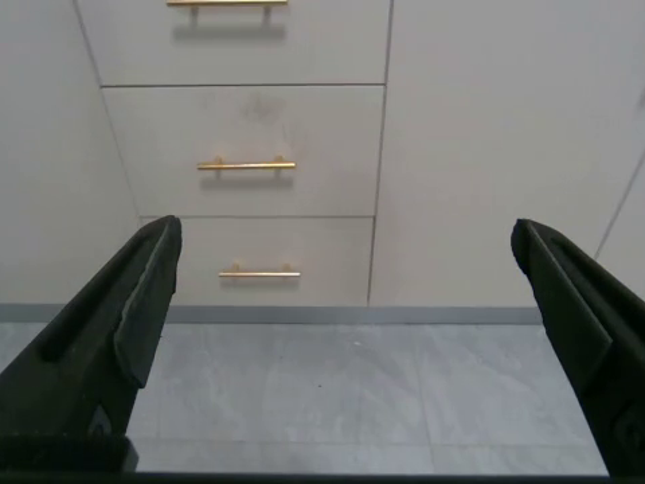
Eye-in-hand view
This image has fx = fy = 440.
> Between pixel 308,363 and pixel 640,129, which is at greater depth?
Pixel 308,363
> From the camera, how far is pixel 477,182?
77.3 centimetres
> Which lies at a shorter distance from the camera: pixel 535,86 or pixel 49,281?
Pixel 535,86
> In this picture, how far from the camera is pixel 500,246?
87.3 centimetres
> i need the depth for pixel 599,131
71.6 centimetres
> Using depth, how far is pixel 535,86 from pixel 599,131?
14.9 centimetres
